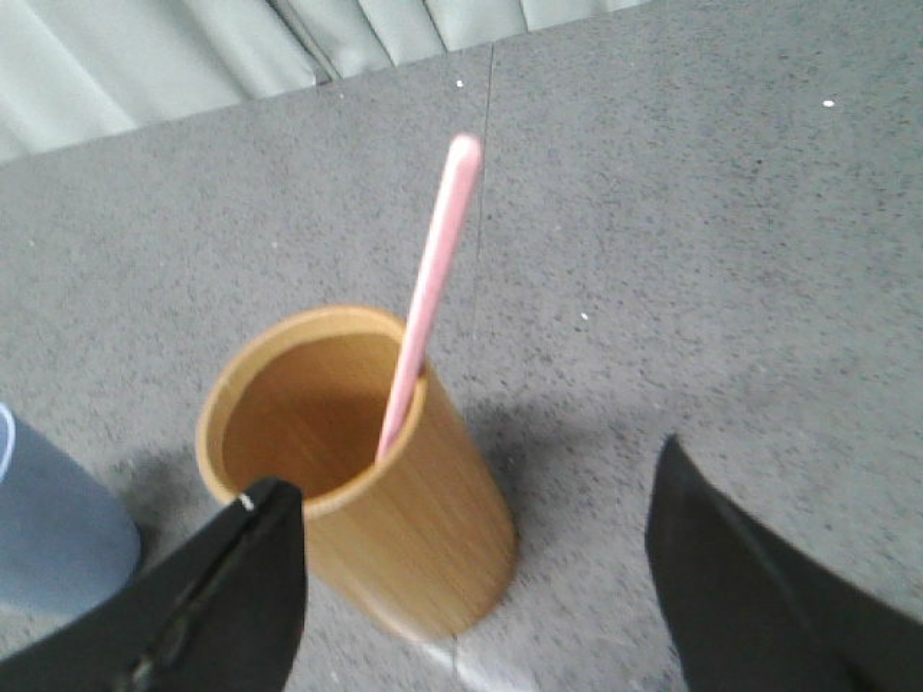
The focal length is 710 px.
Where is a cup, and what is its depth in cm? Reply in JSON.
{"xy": [408, 532], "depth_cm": 23.7}
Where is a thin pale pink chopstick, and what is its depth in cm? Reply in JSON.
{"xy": [463, 162], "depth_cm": 16.3}
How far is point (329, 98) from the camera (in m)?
0.62
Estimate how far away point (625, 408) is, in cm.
34.7
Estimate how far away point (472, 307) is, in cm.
41.9
